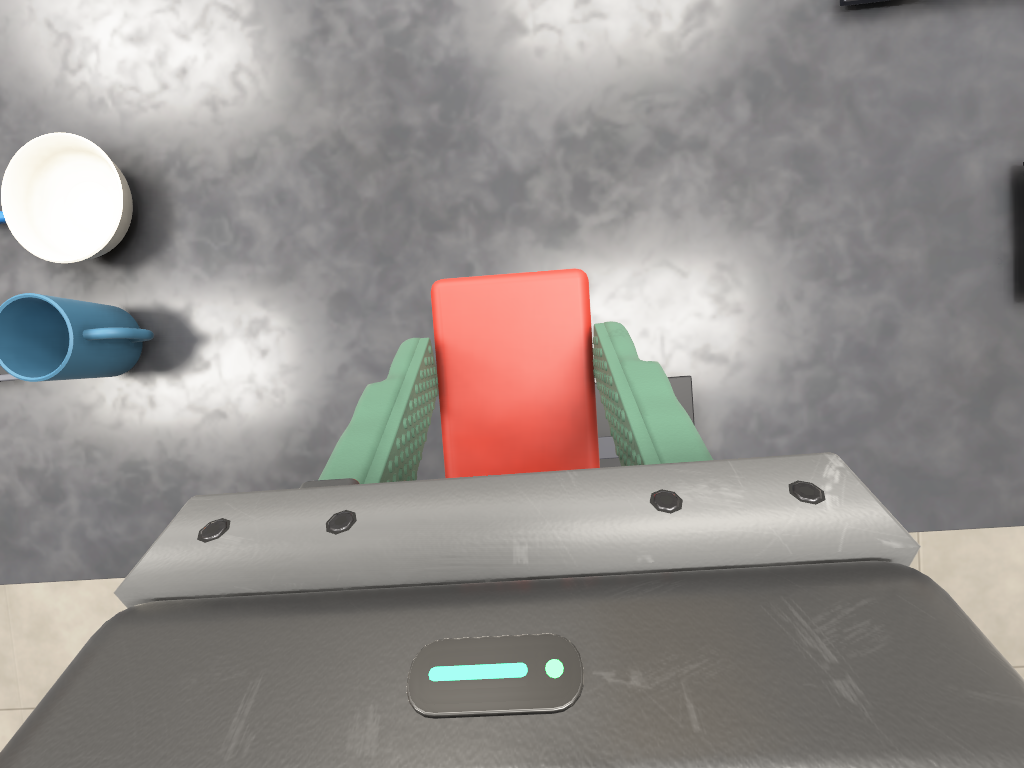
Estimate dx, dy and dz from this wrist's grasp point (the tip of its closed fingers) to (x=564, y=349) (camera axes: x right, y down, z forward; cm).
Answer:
(1.8, -0.2, -0.5)

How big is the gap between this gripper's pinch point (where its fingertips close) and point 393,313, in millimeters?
382

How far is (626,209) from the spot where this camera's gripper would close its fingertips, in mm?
397

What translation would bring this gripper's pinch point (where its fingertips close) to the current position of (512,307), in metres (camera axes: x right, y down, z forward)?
(0.000, -0.016, -0.005)

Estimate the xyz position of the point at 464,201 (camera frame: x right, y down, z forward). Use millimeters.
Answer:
(-52, -200, 505)

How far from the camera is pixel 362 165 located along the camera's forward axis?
508 mm

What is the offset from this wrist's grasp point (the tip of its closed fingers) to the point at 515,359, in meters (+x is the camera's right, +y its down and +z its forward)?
(0.001, 0.002, -0.004)

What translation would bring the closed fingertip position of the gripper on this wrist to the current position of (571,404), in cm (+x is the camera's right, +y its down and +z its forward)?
(2.0, 1.7, -0.4)

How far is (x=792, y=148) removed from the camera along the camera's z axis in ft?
1.591

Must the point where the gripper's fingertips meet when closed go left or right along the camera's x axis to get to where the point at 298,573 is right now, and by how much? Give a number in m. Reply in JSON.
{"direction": "left", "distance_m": 0.031}

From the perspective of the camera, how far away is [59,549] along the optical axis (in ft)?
1.800

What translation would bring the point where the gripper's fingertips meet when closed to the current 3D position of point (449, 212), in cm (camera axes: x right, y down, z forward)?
(-6.9, -17.8, 34.2)

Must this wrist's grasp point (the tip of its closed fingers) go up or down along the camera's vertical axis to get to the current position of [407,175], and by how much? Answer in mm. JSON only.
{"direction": "up", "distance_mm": 219}

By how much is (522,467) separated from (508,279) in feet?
0.215

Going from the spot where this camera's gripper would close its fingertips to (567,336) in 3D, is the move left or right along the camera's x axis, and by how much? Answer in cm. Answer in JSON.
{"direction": "right", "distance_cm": 1.9}

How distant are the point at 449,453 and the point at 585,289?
74 mm

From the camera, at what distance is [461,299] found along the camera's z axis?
0.522 ft

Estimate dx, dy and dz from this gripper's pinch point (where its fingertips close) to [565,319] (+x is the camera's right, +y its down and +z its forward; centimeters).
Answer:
(1.8, -1.2, -0.6)

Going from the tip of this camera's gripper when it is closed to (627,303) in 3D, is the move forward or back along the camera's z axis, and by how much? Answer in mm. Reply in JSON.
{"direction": "forward", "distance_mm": 338}

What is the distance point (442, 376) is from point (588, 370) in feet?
0.167
